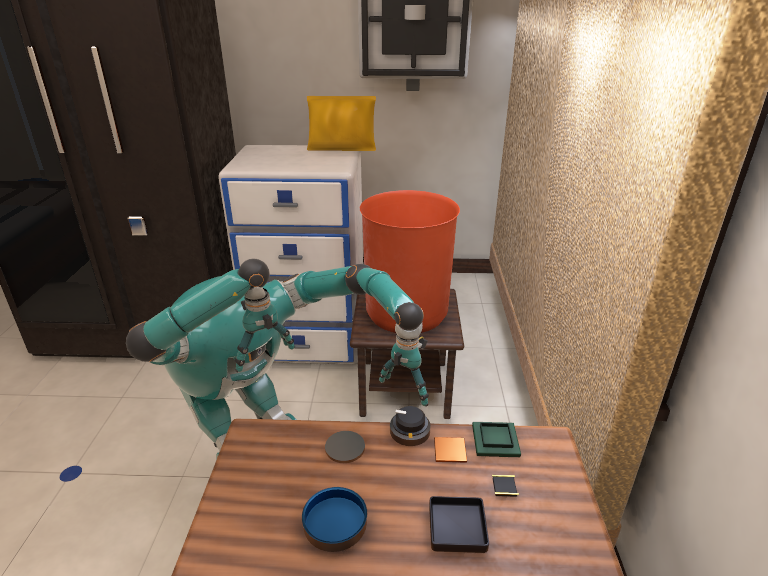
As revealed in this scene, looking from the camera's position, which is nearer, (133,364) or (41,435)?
(41,435)

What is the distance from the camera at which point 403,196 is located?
2552mm

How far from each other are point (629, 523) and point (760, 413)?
33.43 inches

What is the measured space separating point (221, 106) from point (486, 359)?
201.5cm

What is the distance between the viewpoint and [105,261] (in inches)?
107.70

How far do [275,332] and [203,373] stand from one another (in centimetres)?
25.9

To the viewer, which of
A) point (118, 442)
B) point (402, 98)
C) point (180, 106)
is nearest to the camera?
point (180, 106)

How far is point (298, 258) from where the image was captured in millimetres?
2653

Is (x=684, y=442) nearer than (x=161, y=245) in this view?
Yes

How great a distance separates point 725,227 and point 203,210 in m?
2.172

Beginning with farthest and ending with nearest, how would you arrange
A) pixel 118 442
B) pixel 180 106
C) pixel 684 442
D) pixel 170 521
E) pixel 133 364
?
pixel 133 364 → pixel 118 442 → pixel 180 106 → pixel 170 521 → pixel 684 442

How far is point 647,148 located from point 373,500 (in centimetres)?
111.8

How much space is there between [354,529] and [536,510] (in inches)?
17.56

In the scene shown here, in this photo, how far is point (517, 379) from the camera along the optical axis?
294.6 cm

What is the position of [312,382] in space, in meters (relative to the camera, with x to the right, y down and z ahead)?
(-0.388, 0.513, 2.923)

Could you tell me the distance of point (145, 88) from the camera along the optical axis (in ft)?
7.554

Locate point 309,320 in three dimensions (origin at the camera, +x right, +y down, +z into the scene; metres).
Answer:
(-0.396, 0.173, 2.858)

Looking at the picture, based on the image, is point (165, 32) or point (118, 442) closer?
point (165, 32)

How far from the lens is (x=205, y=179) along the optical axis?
104.11 inches

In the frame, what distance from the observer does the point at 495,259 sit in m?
3.439

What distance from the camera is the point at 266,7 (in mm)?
3177

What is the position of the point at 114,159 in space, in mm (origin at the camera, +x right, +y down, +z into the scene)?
(-1234, -588, 2465)

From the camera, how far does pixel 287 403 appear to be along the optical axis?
2.780 meters
